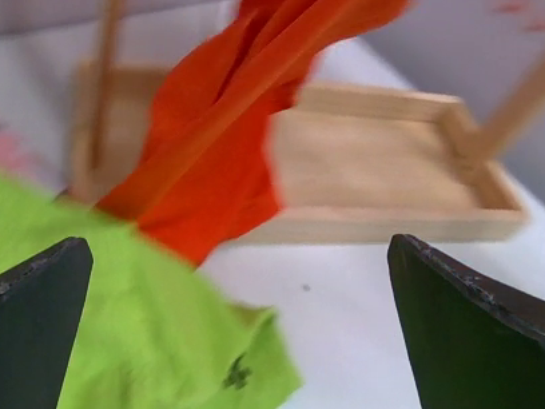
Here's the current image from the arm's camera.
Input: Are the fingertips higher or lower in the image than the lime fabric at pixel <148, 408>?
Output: higher
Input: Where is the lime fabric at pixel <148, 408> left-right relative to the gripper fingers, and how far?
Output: 5.6 centimetres left
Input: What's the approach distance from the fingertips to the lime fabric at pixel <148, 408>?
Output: ~1.9 centimetres
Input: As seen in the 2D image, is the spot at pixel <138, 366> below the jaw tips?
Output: yes
